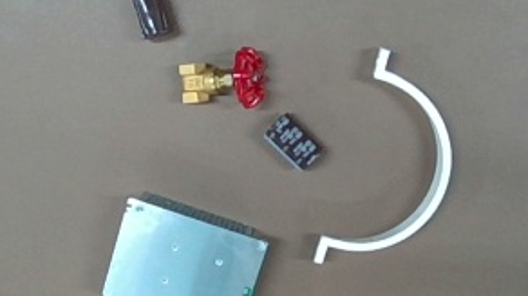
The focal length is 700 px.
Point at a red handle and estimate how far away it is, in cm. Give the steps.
Location: (248, 73)
Edges: (248, 47), (248, 107)
Apparent size = 107 - 47 = 60 px
Actual size ≈ 5.0 cm
Distance = focal length × actual size / apparent size = 700 × 5.0 / 60 = 58.3 cm
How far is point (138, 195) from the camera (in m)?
0.660
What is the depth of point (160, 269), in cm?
63.4
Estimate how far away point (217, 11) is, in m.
0.619
